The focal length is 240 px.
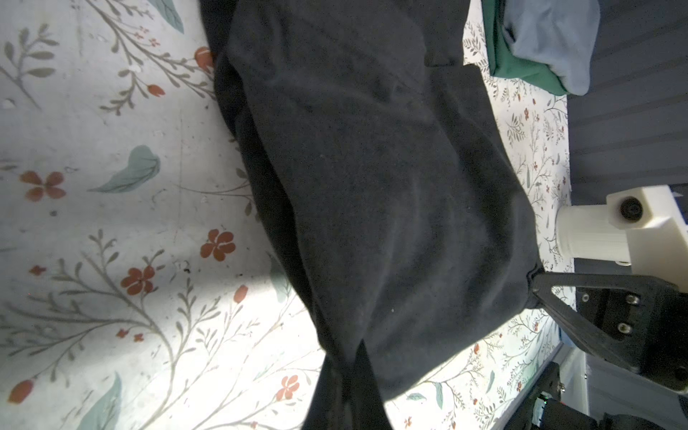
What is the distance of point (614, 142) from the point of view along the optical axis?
1.527 feet

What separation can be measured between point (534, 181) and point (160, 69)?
48.3 centimetres

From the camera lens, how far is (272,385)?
0.151 metres

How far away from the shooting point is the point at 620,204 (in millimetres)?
199

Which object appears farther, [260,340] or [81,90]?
[260,340]

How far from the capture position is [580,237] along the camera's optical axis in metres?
0.418

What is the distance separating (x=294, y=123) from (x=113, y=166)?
86 millimetres

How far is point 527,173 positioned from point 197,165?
0.439 metres

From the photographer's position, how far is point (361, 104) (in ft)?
0.464

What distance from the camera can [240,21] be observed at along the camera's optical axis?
131 millimetres

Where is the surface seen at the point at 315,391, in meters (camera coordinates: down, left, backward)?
(0.047, 0.008, -0.068)

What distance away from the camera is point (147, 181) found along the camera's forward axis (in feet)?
0.382

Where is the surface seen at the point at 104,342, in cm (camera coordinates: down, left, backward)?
(5.3, 10.8, -10.8)

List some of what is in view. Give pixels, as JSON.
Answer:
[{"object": "cloth", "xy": [372, 167]}]

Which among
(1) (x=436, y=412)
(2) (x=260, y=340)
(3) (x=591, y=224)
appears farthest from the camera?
(3) (x=591, y=224)

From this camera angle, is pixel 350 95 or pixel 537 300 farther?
pixel 537 300

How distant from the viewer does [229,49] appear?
129 mm

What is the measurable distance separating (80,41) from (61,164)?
0.051 m
